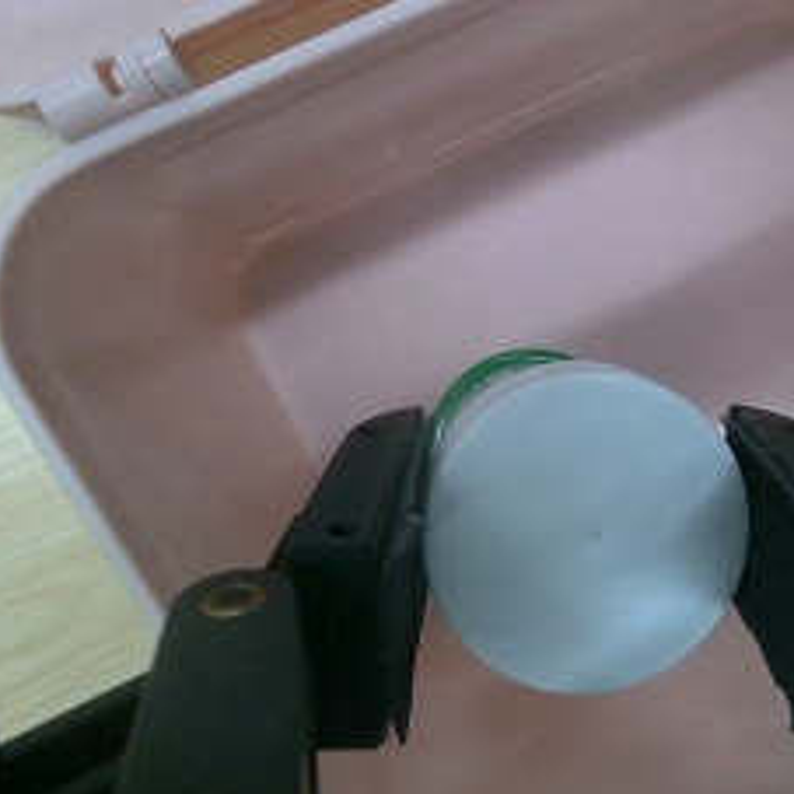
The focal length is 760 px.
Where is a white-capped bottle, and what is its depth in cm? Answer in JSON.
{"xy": [578, 522], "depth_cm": 9.2}
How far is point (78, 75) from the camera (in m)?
0.102
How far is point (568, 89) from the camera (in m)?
0.232
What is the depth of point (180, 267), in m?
0.188
